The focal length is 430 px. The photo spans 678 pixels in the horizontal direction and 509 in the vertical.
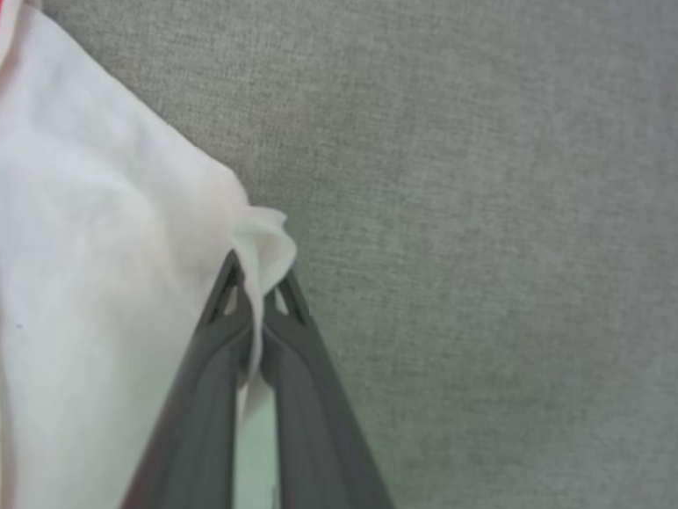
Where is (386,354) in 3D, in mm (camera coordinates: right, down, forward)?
(13, 28, 128)

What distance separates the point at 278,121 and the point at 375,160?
0.030 meters

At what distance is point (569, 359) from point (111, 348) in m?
0.136

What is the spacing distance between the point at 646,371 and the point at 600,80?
0.311ft

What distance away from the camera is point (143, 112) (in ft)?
0.340

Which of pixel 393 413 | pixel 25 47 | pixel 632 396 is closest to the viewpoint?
pixel 25 47

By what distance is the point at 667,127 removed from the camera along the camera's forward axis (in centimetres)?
15.9

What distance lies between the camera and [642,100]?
155 millimetres

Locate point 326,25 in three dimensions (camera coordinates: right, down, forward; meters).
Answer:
(-0.003, -0.065, 0.120)

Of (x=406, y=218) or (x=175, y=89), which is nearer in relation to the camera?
(x=175, y=89)

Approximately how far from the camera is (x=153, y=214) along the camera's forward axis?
10.1cm

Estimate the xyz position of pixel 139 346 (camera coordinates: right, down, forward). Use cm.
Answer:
(-5.0, 2.4, 10.2)

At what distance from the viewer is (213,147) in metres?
0.110

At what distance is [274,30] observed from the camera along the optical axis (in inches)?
4.54

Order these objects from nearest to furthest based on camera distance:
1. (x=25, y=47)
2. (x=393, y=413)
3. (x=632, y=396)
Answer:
1. (x=25, y=47)
2. (x=393, y=413)
3. (x=632, y=396)

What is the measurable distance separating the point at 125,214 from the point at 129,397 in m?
0.046

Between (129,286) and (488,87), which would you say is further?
(488,87)

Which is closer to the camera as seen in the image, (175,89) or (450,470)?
(175,89)

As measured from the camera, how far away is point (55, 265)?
0.314ft

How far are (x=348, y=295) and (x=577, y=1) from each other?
4.74 inches

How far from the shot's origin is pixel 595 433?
15.3 centimetres

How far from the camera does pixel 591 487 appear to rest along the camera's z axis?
6.07 inches

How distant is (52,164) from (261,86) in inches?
2.30
